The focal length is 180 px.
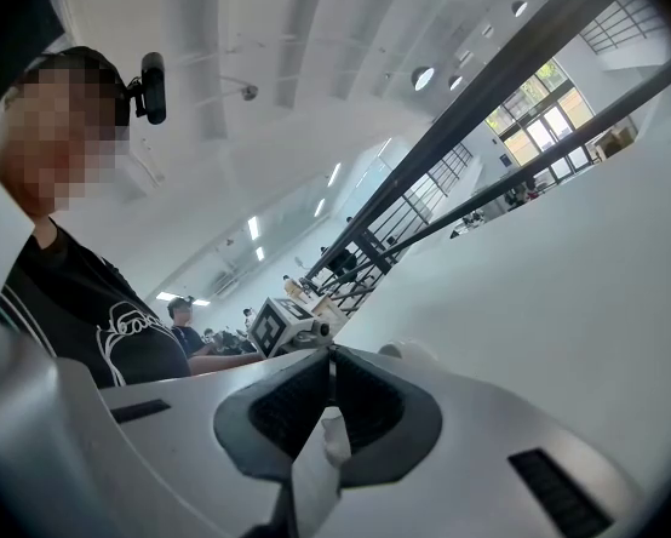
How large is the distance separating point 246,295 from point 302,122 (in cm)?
518.4

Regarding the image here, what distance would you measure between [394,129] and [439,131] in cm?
527.0

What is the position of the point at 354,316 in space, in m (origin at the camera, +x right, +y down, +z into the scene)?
(0.064, 0.163, 0.612)

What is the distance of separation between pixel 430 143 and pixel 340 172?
233.56 inches

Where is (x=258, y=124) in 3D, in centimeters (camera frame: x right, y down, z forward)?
(-144.8, -272.1, 274.8)

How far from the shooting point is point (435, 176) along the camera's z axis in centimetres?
488.7

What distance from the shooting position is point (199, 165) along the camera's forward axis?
7.451ft

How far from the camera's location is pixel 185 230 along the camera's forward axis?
7.230 feet

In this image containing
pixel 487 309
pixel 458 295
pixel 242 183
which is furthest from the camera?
pixel 242 183

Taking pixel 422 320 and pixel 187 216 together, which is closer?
pixel 422 320

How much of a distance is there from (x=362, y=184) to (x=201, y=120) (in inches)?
199.88

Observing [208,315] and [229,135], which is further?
[208,315]

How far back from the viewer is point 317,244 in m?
6.071

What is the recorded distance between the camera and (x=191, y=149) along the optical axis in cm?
214.8

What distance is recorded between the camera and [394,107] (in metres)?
4.237

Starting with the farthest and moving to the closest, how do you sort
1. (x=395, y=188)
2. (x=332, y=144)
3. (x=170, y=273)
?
(x=332, y=144) > (x=170, y=273) > (x=395, y=188)

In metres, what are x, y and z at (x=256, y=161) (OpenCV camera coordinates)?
(-1.344, -1.812, 2.687)

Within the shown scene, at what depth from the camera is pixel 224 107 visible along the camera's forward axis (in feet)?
6.338

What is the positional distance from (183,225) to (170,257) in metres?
0.497

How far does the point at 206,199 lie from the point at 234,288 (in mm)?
4058

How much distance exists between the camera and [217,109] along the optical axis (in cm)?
192.4

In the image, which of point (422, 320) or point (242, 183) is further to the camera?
point (242, 183)

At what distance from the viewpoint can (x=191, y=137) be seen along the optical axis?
2.009 meters
